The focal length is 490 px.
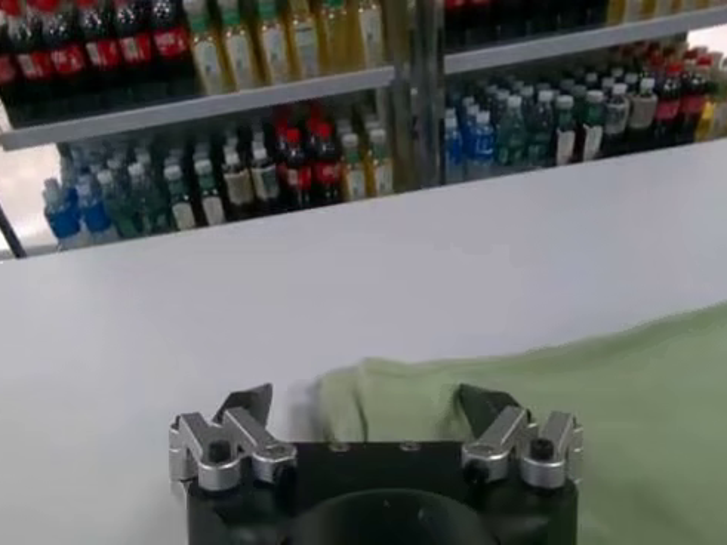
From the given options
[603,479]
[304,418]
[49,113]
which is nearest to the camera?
[603,479]

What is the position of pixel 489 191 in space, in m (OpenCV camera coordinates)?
(0.100, -0.064, 0.398)

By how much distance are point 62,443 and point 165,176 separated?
1025 millimetres

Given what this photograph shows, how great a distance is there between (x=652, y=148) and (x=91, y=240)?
4.856 feet

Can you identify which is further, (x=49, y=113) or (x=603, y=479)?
(x=49, y=113)

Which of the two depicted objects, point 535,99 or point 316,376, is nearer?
point 316,376

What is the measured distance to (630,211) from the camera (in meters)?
0.356

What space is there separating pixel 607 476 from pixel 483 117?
1.143m

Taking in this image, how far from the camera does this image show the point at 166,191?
1.176m

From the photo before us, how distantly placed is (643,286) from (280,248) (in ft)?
0.767

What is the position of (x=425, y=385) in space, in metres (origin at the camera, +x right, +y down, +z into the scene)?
(0.030, 0.055, 0.238)

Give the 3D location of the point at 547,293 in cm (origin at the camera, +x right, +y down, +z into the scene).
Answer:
(10.7, 1.3, 29.2)

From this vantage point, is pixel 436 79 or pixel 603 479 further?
pixel 436 79

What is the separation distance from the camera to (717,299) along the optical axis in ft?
0.904

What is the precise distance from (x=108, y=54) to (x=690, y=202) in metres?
1.069

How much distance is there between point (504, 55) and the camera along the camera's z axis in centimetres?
113.5

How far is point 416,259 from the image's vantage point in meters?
0.330

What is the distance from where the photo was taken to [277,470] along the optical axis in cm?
15.7

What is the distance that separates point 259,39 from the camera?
105.3 centimetres

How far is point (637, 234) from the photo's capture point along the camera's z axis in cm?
33.2

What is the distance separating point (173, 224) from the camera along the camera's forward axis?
1.199 metres

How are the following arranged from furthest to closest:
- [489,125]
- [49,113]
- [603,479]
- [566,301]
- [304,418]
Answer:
1. [489,125]
2. [49,113]
3. [566,301]
4. [304,418]
5. [603,479]

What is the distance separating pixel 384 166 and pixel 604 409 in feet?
3.478
